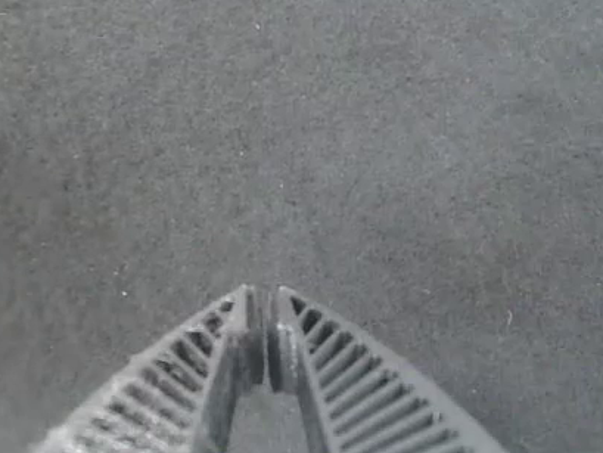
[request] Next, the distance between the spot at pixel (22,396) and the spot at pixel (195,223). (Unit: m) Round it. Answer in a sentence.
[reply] The actual distance between the spot at pixel (22,396) and the spot at pixel (195,223) is close to 0.06 metres.
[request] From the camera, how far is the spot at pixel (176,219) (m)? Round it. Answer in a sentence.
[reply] Seen from the camera, the spot at pixel (176,219) lies at a depth of 0.18 metres.
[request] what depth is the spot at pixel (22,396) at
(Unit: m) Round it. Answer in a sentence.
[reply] From the lens, the spot at pixel (22,396) is about 0.17 metres away.
